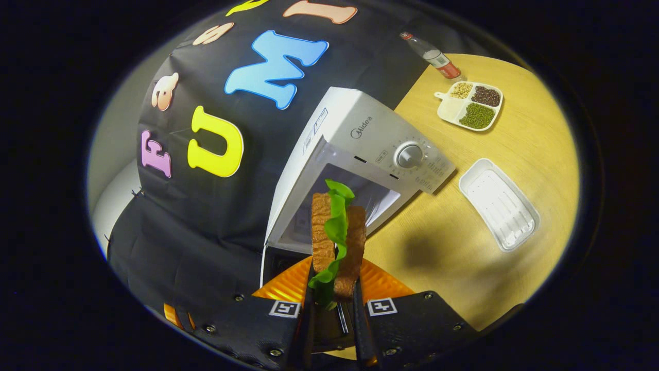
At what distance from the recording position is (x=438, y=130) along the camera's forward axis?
0.304 m

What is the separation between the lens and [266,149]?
0.572 metres

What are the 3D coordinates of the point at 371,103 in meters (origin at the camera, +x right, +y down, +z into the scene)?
(0.045, -0.106, 0.154)

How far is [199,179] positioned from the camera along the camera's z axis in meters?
0.585

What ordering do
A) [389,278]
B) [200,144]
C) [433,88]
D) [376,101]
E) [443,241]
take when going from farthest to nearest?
[200,144], [433,88], [443,241], [376,101], [389,278]

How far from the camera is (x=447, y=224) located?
0.236 m

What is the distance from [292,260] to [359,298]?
356 mm

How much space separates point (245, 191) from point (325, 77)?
60.3cm

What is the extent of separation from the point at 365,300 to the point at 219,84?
73.7 cm

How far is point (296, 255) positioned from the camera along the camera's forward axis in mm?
394

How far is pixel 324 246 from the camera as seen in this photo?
0.110 m

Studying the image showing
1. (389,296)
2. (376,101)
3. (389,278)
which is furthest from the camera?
(376,101)

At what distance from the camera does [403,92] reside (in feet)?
1.482

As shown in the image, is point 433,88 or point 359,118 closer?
point 359,118

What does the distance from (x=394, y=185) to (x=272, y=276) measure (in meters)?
0.324

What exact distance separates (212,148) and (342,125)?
60.5cm

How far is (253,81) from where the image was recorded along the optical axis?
1.349 feet

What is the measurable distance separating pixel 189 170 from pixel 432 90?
1.011m

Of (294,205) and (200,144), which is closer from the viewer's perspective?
(294,205)

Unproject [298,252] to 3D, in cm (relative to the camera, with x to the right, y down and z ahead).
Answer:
(-8.4, 19.0, 40.2)

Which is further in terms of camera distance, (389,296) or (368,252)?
(368,252)

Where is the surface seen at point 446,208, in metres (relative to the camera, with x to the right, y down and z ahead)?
(0.216, 0.041, 0.250)

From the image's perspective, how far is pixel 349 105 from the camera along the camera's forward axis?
0.156 metres
